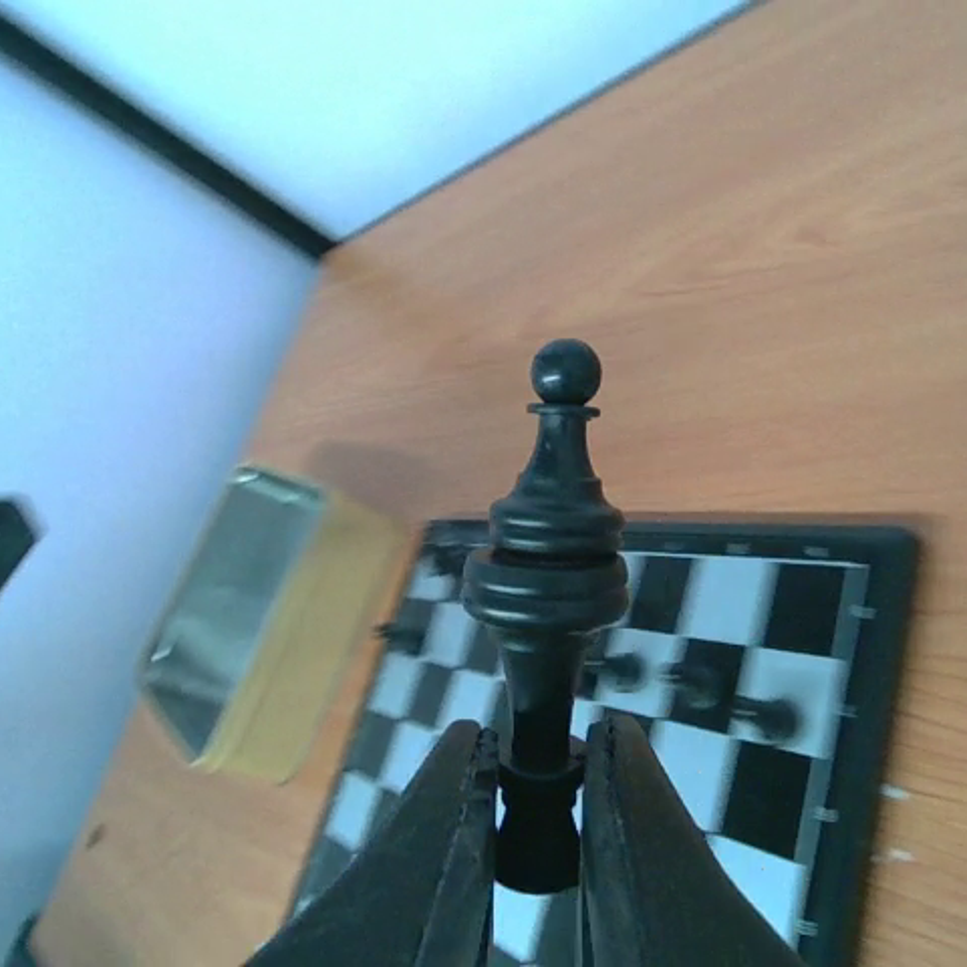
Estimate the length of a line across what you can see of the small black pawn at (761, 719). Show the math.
Real size ≈ 2.3 cm
Endpoints: (733, 718), (800, 721)
Size in the image = sqrt((800 - 733)^2 + (721 - 718)^2) = 67 px
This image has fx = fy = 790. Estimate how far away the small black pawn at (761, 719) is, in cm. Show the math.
Depth = focal length * real size / size in the image = 790 * 2.3 / 67 = 27.1 cm
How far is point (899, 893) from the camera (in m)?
0.227
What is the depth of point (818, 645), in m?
0.259
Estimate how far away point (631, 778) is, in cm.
7.3
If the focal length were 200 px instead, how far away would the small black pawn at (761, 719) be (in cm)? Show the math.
Depth = focal length * real size / size in the image = 200 * 2.3 / 67 = 6.9 cm
